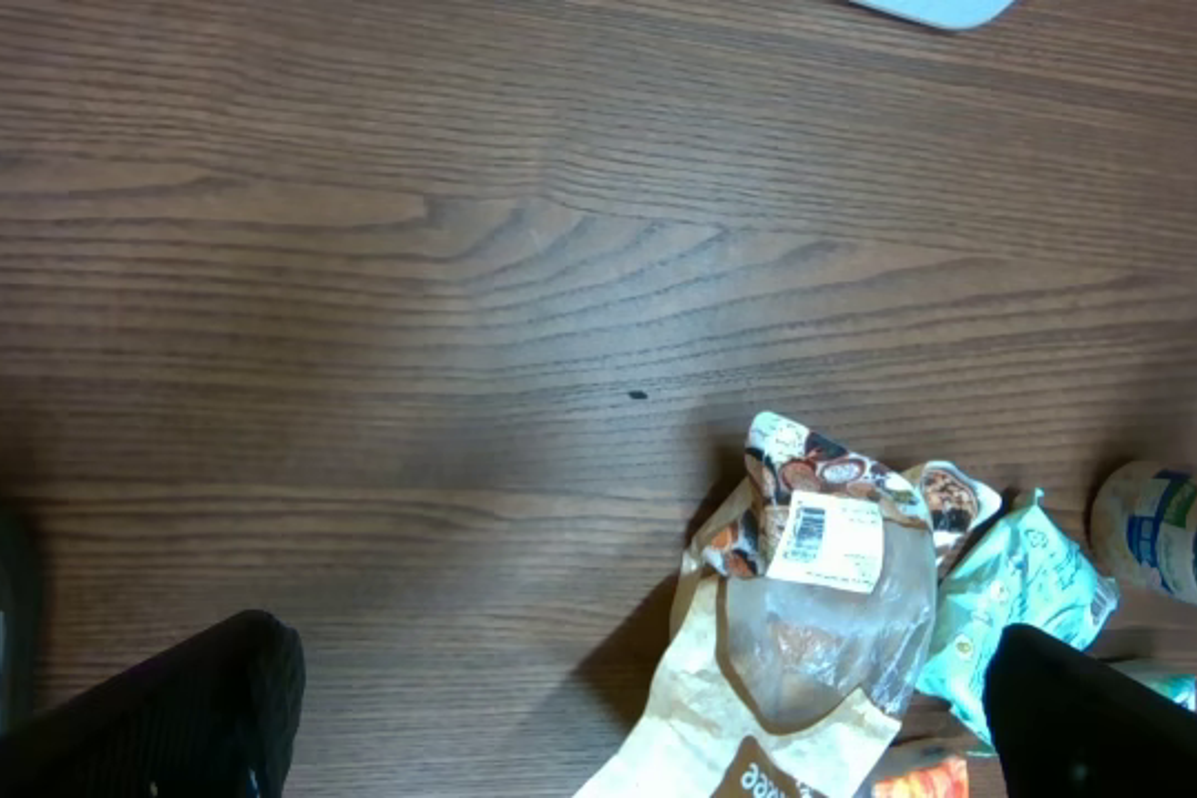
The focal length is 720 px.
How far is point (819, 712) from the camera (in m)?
0.317
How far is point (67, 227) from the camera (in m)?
0.273
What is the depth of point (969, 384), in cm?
36.2
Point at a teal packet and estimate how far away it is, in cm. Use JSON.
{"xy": [1027, 579], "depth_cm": 34.8}
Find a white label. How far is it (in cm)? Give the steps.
Location: (830, 544)
Endpoints: (821, 586), (836, 496)
Apparent size = sqrt((836 - 821)^2 + (586 - 496)^2) = 91 px
Actual size: about 3.8 cm
Distance = focal length * actual size / apparent size = 720 * 3.8 / 91 = 30.1 cm
